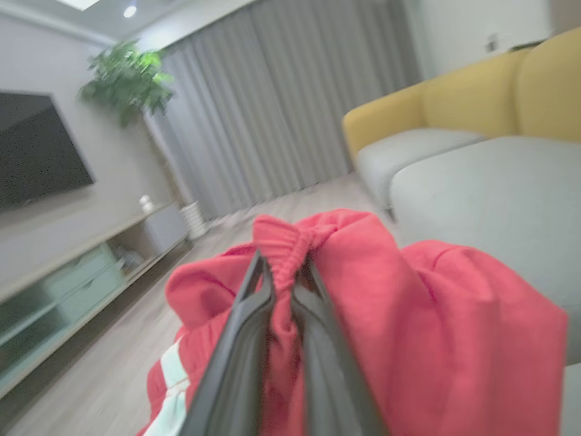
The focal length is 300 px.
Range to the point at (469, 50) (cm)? Approx. 213.6 cm
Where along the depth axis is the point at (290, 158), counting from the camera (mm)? Approx. 3598 mm
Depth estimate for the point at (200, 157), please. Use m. Approx. 3.696 m
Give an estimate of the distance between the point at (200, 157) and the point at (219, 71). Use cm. Approx. 101.4 cm
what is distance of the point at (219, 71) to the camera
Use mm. Approx. 3400 mm
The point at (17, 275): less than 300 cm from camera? Yes
